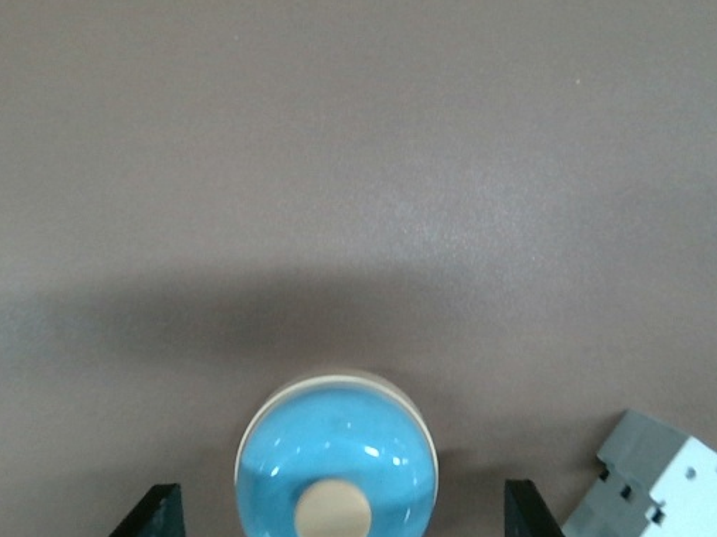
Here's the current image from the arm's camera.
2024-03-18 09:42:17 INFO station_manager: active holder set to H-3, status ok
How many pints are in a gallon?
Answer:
8 pints
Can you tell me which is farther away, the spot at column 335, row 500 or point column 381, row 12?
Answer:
point column 381, row 12
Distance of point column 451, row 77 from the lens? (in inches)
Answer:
7.1
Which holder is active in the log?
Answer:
Holder H-3
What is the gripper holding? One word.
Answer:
Nothing
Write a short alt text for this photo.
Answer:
A glossy blue round object with a pale centre on a grey-brown surface, seen from above.
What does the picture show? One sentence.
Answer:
A shiny blue dome with a pale rim and a pale round knob sits on a plain grey-brown surface, with dark gripper tips at the bottom edge and a grey and white blocky object in the lower right corner.
